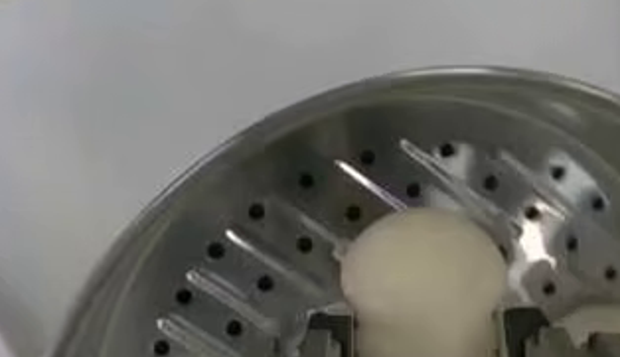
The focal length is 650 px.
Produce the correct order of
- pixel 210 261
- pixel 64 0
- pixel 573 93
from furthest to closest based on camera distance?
pixel 64 0, pixel 210 261, pixel 573 93

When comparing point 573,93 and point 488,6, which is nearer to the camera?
point 573,93

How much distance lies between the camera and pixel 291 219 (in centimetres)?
28.1

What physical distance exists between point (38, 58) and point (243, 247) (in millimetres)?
215

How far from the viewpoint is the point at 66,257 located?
420 mm

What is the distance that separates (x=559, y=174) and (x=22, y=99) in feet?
1.035

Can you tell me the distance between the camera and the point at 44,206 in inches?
16.43

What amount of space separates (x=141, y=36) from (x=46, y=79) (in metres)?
0.061

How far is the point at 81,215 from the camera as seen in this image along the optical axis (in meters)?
0.419

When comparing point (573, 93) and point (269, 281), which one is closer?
point (573, 93)

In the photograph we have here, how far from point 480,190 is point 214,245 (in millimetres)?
118

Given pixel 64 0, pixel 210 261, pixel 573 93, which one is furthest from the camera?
pixel 64 0

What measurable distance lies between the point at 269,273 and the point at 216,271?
0.072ft

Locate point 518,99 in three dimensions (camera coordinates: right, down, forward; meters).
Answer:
(0.089, -0.034, 0.269)

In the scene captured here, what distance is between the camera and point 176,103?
0.419 meters

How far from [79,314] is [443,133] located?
0.159 m

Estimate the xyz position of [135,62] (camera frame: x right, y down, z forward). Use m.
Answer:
(-0.105, -0.072, 0.417)

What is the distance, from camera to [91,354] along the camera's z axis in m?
0.261

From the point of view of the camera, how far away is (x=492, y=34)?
42.9 cm

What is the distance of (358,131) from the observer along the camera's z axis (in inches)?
11.03

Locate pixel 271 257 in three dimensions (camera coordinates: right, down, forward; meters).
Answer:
(-0.015, 0.033, 0.281)

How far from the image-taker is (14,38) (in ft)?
1.354

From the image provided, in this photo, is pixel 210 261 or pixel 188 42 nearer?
pixel 210 261
